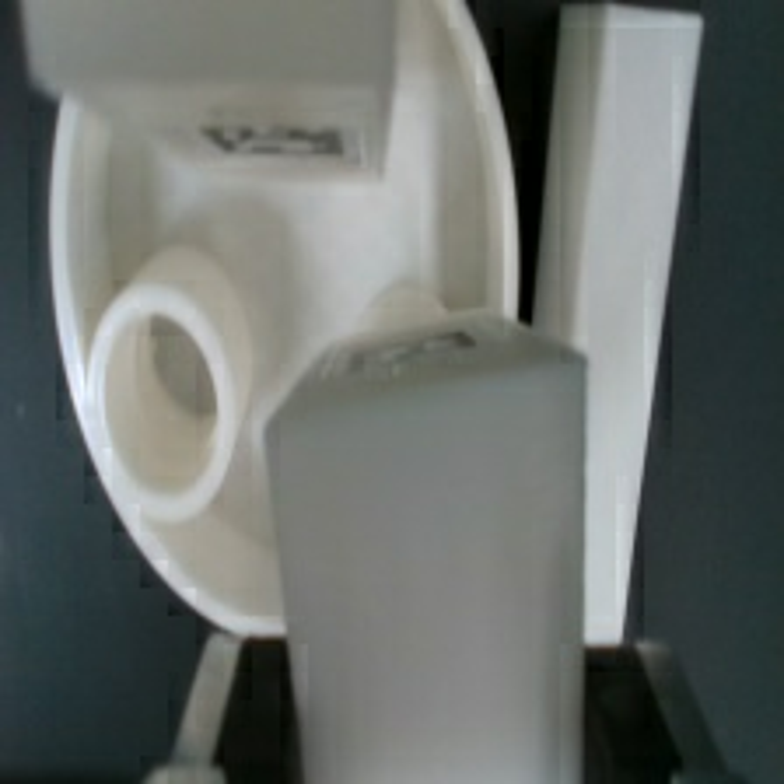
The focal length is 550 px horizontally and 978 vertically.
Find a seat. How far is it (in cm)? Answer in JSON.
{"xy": [631, 211], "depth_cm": 12.3}
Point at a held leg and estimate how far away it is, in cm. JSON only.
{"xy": [439, 526], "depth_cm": 7.2}
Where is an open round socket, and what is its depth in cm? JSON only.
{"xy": [169, 379], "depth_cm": 15.2}
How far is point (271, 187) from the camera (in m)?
0.145
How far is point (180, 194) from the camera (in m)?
0.145
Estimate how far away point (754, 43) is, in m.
0.147
